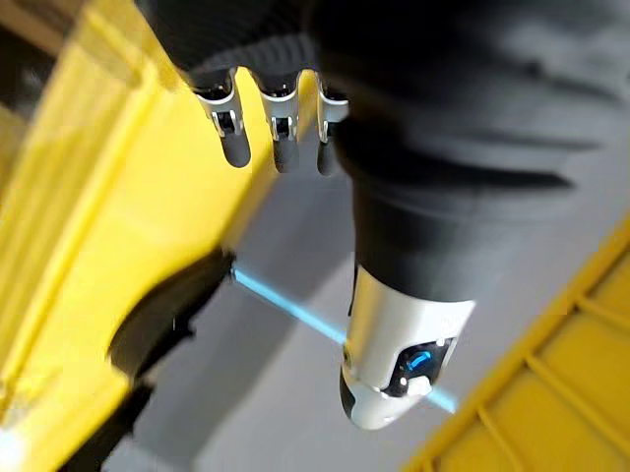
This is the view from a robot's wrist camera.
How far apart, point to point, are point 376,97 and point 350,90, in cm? 0.8cm
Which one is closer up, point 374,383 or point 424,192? point 424,192
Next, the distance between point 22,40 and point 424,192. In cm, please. 25.7cm
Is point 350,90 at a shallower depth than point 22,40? yes
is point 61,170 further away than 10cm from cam yes
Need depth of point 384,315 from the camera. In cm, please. 9.7cm
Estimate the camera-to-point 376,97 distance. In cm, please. 6.1cm
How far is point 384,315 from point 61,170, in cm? 23.7cm
